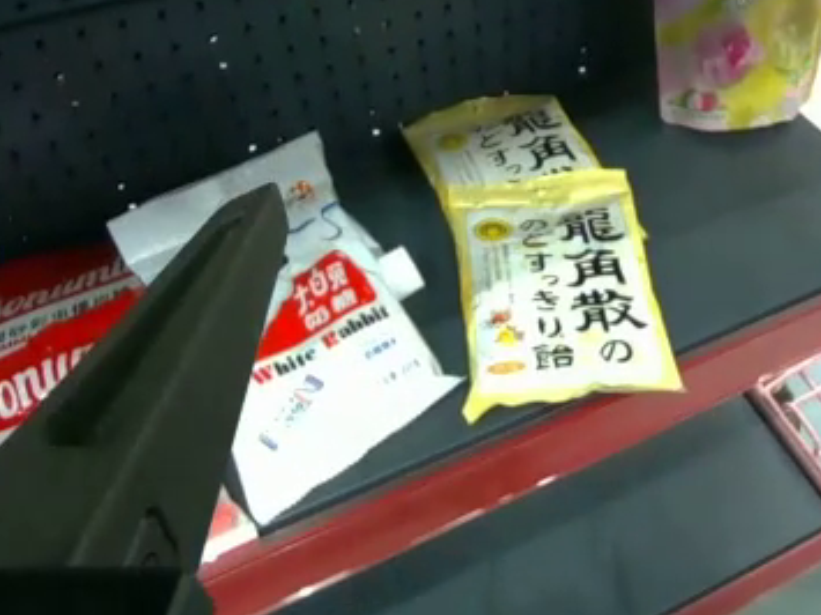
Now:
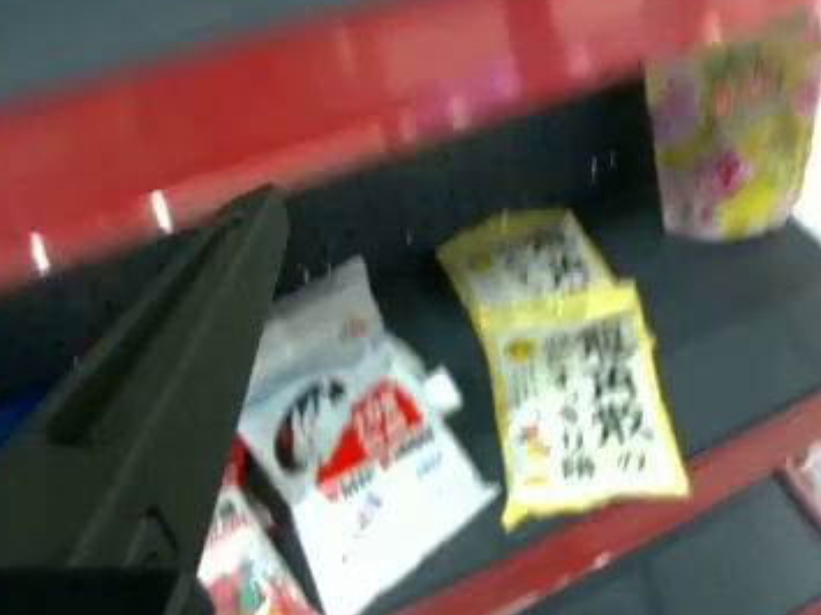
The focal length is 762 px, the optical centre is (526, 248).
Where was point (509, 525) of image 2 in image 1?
[473, 414]
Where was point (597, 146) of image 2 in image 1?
[589, 24]
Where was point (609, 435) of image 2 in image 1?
[591, 322]
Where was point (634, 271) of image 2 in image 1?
[624, 162]
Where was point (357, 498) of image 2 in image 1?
[294, 377]
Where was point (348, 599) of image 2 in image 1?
[277, 492]
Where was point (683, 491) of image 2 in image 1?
[675, 386]
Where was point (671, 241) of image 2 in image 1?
[668, 129]
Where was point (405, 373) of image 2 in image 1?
[359, 246]
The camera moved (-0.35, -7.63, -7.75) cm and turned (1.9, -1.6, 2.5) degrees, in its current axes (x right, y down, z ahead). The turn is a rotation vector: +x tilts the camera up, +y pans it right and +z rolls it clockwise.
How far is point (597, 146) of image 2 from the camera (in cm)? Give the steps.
Match in image 1: (589, 24)
Lens distortion: small
With the camera's turn undone = (589, 24) rotated by (-1.9, 1.6, -2.5) degrees = (601, 48)
Disparity in y = 48 - 146 = -98 px
Pixels from centre = 48 - 248 = -200 px
Depth = (focal length × move down - pixels from centre × move ahead) / disparity = (762 × (-7.63) - (-200) × (-7.75)) / (-98) = (-5814.06 - 1550) / (-98) = -7364.06 / (-98) = 75.1 cm
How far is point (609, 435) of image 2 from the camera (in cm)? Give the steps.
Match in image 1: (591, 322)
Lens distortion: small
With the camera's turn undone = (591, 322) rotated by (-1.9, 1.6, -2.5) degrees = (617, 344)
Disparity in y = 344 - 435 = -91 px
Pixels from centre = 344 - 248 = 96 px
Depth = (focal length × move down - pixels from centre × move ahead) / disparity = (762 × (-7.63) - 96 × (-7.75)) / (-91) = (-5814.06 - (-744)) / (-91) = -5070.06 / (-91) = 55.7 cm
